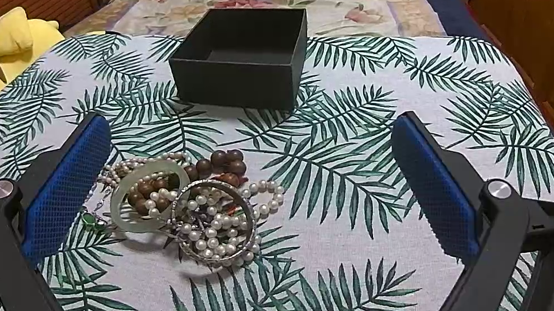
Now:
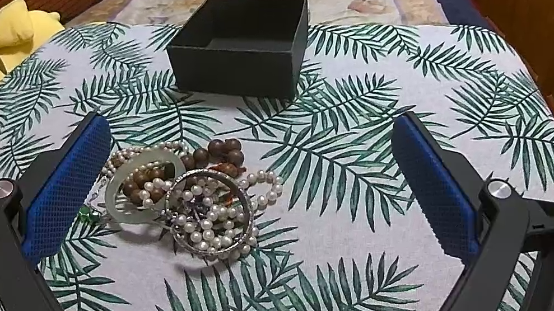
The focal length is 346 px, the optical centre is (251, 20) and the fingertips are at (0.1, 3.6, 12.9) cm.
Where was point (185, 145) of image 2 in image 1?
[187, 155]
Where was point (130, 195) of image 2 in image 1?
[135, 205]
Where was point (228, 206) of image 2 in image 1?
[232, 214]
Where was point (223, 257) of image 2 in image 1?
[227, 264]
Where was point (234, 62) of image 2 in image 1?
[235, 74]
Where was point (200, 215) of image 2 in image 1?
[205, 224]
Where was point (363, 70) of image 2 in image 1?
[361, 81]
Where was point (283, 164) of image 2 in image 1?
[284, 174]
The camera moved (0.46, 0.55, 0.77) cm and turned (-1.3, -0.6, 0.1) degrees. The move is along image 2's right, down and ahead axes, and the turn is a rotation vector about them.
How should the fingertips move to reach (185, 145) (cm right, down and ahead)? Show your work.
Match in image 1: (187, 155)
Lens distortion: small
Corrected for the turn = (187, 155) rotated by (1.3, 0.6, -0.1) degrees = (191, 146)
Shift in x = 191 - 185 = 6 px, too small to triangulate
Depth by eye ≈ 28.9 cm
Right of the camera ≈ -5.9 cm
Down from the camera ≈ 11.1 cm
From the fingertips = (right, down, depth) - fingertips = (-5.9, 11.1, 28.9) - (0.1, 3.6, 12.9) = (-6.0, 7.5, 16.0) cm
Between the fingers? no
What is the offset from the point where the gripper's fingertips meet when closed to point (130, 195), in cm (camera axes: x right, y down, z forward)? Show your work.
Match in image 1: (135, 205)
Lens distortion: significant, but it mostly cancels in the depth
Corrected for the turn = (135, 205) rotated by (1.3, 0.6, -0.1) degrees = (141, 195)
Shift in x = 141 - 130 = 11 px
Pixels from centre = 141 - 251 = -110 px
Depth = (focal length * move right - pixels from centre * move ahead) / shift = (346 * 0.46 - (-110) * 0.77) / 11 = (159.16 - (-84.7)) / 11 = 243.86 / 11 = 22.2 cm
Right of the camera ≈ -9.0 cm
Down from the camera ≈ 13.0 cm
From the fingertips = (right, down, depth) - fingertips = (-9.0, 13.0, 22.2) - (0.1, 3.6, 12.9) = (-9.1, 9.4, 9.3) cm
Between the fingers? no
